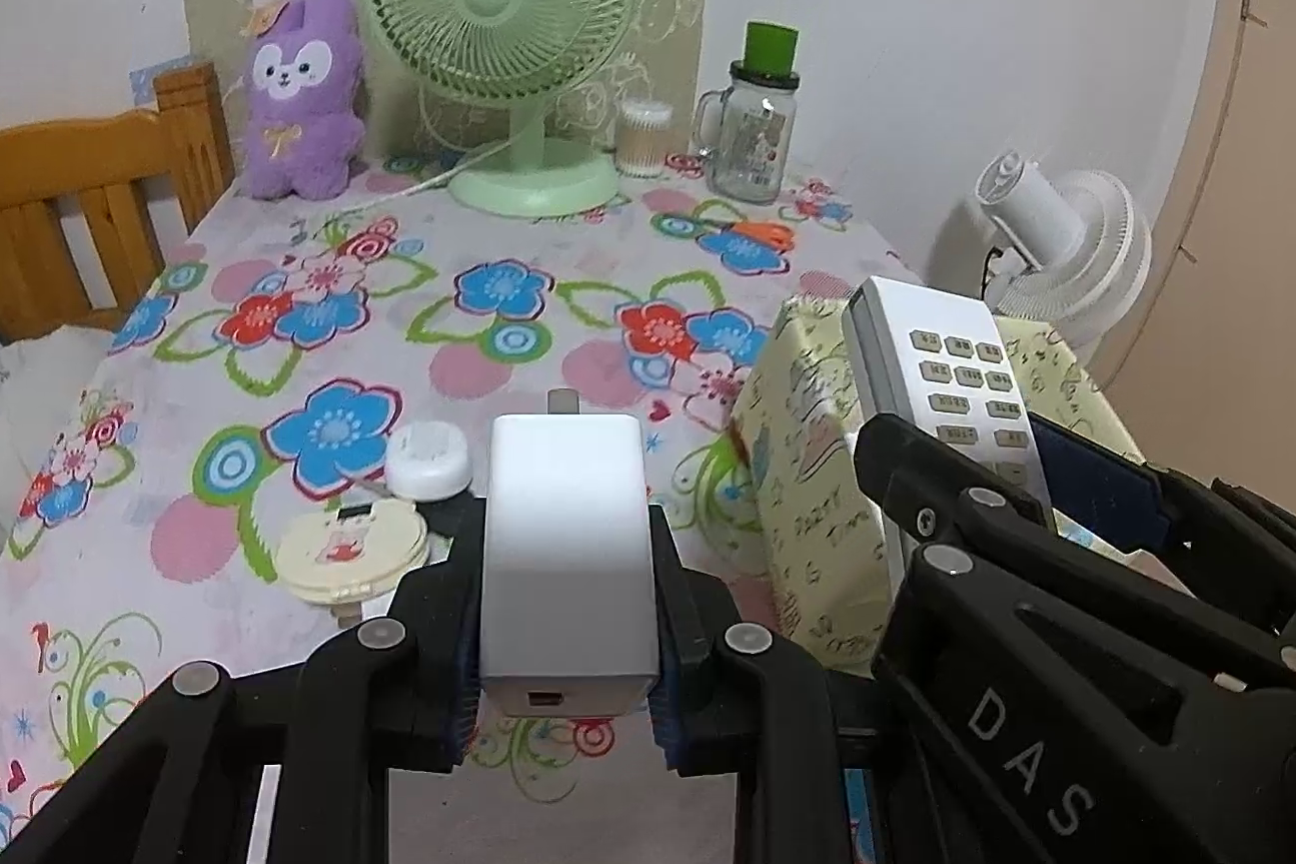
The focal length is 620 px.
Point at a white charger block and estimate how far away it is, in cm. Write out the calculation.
Position in the image: (566, 562)
Endpoints: (483, 564), (653, 564)
Apparent size = 653 − 483 = 170 px
Real size ≈ 2.5 cm
Distance from the camera = focal length × real size ÷ apparent size = 620 × 2.5 ÷ 170 = 9.1 cm
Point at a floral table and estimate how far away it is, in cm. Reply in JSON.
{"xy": [351, 301], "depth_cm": 44.6}
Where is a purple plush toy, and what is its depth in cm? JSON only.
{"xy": [306, 101], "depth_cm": 53.5}
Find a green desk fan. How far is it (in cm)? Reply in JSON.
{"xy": [506, 31], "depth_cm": 41.6}
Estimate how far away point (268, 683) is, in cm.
6.9
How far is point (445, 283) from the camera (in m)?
0.469
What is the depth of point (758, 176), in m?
0.586
